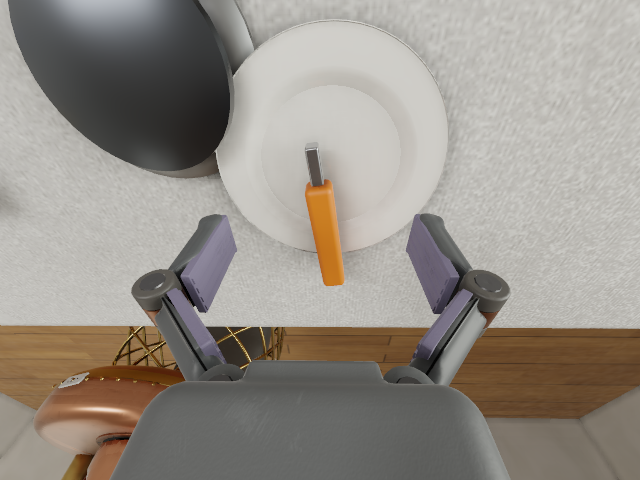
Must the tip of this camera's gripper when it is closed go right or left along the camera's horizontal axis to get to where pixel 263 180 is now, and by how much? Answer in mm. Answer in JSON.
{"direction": "left", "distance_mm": 49}

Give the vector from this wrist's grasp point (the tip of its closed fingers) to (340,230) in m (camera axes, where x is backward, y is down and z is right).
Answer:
(-0.104, -0.005, 0.020)

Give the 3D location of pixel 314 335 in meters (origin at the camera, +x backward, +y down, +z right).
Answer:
(-1.799, 0.689, -0.040)

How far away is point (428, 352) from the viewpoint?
0.073 meters

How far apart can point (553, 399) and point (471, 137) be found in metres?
3.505

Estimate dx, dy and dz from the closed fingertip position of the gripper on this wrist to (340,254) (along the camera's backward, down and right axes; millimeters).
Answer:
(-92, 18, 19)

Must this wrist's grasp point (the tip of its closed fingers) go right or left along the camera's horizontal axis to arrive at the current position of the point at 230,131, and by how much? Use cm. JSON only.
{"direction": "left", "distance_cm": 6.6}

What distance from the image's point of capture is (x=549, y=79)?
0.561ft

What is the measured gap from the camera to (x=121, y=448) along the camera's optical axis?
0.425 metres

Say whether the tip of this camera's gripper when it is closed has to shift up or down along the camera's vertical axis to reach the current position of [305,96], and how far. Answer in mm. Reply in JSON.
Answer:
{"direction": "up", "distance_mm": 97}

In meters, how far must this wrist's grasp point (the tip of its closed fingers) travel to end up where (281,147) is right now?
0.097

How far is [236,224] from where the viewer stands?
0.823 ft

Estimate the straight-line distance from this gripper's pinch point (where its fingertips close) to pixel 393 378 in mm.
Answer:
84

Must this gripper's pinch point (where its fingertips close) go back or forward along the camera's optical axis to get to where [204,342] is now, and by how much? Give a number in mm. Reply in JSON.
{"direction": "back", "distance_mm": 62}

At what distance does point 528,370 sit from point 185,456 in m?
2.876

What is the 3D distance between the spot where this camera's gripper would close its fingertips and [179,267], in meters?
0.069

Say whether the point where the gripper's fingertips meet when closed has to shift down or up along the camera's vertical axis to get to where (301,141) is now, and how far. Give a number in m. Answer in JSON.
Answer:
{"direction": "up", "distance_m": 0.073}

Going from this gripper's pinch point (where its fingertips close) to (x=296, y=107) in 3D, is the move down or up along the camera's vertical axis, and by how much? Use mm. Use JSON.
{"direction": "up", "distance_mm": 91}

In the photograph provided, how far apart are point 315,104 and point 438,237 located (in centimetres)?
13.0

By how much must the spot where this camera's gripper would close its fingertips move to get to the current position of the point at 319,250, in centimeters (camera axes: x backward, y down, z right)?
(-8.7, 1.4, -0.1)
